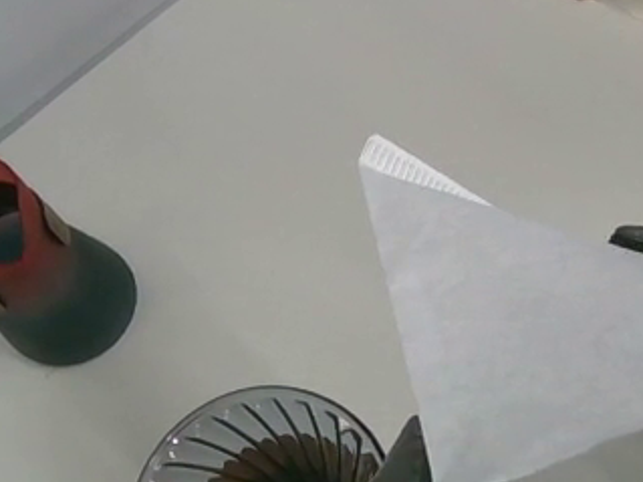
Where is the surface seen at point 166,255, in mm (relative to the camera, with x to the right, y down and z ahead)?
(-105, 11, 569)

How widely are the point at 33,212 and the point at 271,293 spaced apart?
0.503 feet

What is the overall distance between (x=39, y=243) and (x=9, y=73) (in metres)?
0.23

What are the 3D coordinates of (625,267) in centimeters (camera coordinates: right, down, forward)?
(5.6, 0.4, 14.0)

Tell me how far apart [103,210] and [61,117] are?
93 millimetres

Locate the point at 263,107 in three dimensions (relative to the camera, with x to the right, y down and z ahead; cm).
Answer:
(-4.1, -9.7, 61.3)

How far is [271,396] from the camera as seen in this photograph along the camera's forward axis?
33.9cm

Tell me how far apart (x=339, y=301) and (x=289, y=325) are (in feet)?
0.12

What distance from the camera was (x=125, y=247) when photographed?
0.58 metres

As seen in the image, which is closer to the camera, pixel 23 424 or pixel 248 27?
pixel 23 424

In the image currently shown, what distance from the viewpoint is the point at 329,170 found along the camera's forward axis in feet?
1.89

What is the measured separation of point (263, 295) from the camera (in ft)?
1.77

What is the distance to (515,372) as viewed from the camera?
124 millimetres

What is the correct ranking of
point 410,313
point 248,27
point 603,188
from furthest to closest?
point 248,27 → point 603,188 → point 410,313

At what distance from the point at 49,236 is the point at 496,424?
15.80 inches

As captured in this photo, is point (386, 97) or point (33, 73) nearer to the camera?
point (386, 97)

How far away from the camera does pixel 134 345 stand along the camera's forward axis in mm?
541

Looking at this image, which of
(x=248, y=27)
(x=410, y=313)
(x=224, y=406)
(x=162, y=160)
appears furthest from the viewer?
(x=248, y=27)

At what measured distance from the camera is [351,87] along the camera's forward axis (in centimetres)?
60.7

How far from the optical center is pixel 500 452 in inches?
4.39

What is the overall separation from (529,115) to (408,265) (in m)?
0.45

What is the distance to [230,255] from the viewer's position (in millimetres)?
559

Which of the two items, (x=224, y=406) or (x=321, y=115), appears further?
(x=321, y=115)
